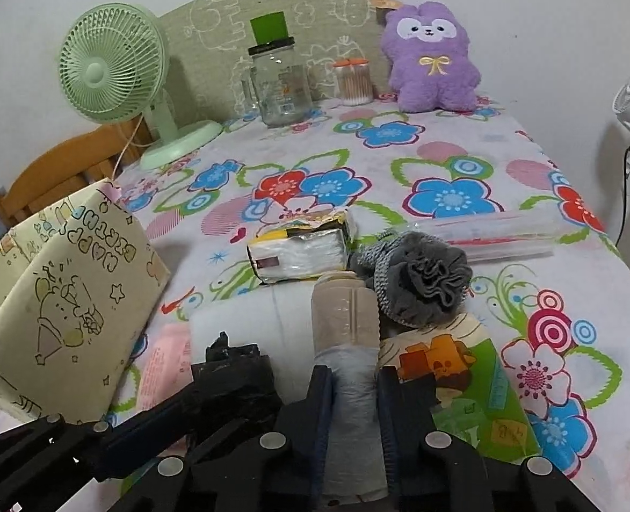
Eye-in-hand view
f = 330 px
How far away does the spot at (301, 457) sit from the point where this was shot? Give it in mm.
around 70mm

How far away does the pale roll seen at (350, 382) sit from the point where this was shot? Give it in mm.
around 115mm

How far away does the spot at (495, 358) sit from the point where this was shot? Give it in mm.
around 115mm

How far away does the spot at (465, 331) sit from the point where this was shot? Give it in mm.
around 128mm

